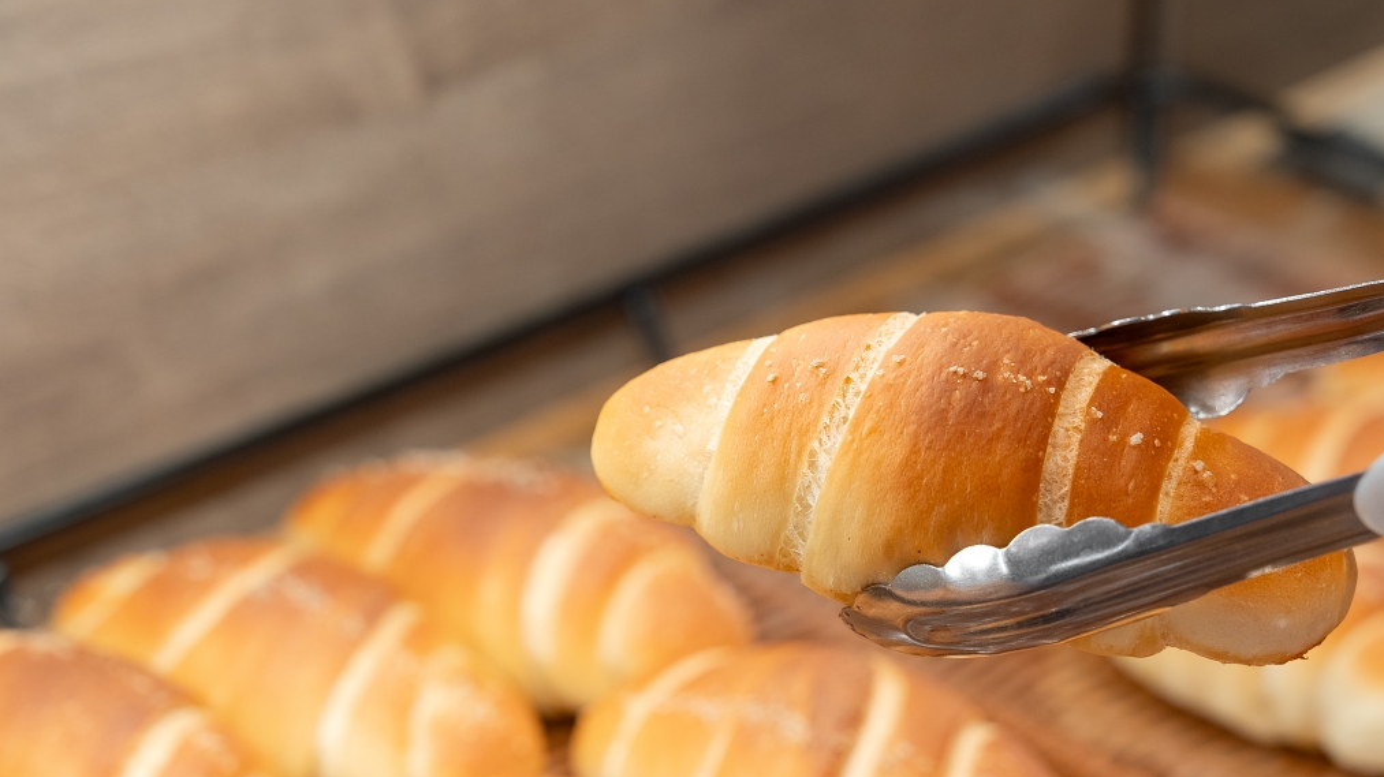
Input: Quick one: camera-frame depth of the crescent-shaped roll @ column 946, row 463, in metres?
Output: 0.318 m
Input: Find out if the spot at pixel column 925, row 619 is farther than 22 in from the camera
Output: No
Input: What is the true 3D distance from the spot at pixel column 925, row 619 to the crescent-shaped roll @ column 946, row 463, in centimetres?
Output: 2.6 cm
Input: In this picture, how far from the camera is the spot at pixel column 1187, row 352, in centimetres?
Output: 32.9 cm
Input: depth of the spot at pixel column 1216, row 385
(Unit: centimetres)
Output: 33.2 cm
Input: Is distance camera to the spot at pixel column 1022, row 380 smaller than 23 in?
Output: Yes
